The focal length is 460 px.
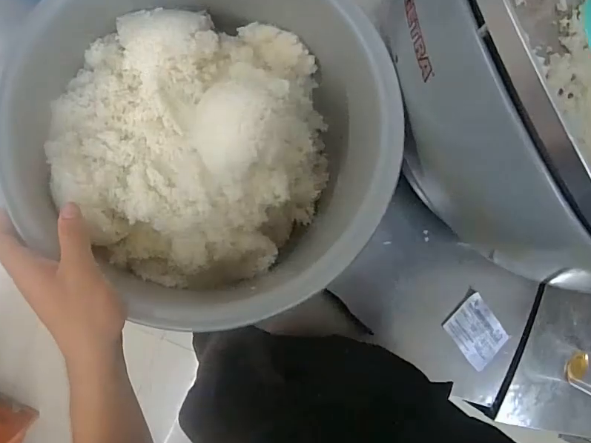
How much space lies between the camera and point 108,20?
42.4 centimetres

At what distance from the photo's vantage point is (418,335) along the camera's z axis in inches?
24.45

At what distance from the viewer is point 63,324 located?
0.297m

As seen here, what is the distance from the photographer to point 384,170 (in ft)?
1.255

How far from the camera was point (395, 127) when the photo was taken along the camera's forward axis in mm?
383

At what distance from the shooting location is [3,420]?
1.135 m

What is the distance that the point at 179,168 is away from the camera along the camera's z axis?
16.61 inches
